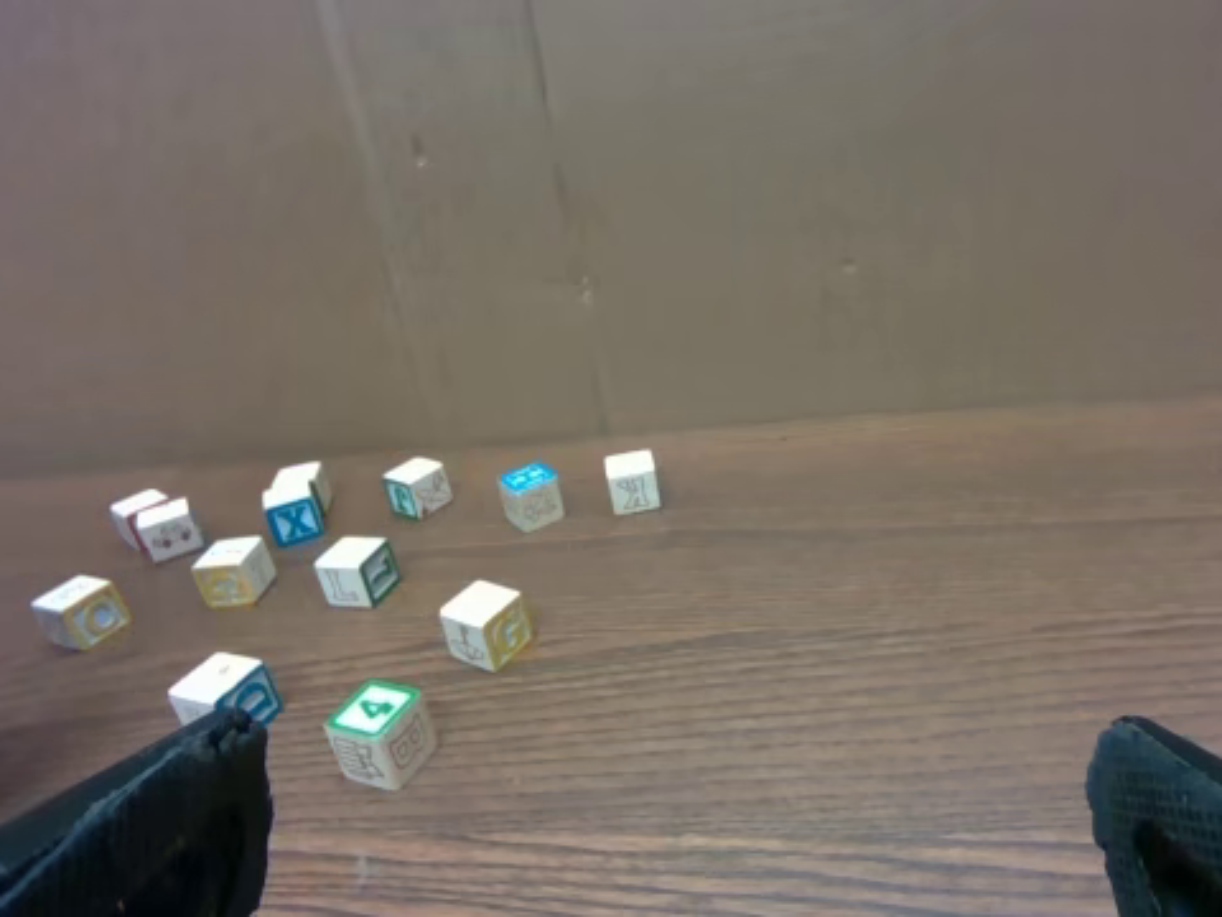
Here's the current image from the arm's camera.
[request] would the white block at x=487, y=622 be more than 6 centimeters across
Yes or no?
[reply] No.
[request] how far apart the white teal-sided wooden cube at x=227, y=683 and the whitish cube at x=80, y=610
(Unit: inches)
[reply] Approximately 6.4 inches.
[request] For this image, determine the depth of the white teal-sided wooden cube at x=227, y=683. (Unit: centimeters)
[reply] Approximately 37.5 centimeters.
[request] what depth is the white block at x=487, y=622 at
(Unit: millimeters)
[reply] Approximately 395 millimeters.
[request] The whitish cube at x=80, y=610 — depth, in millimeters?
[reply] Approximately 464 millimeters.
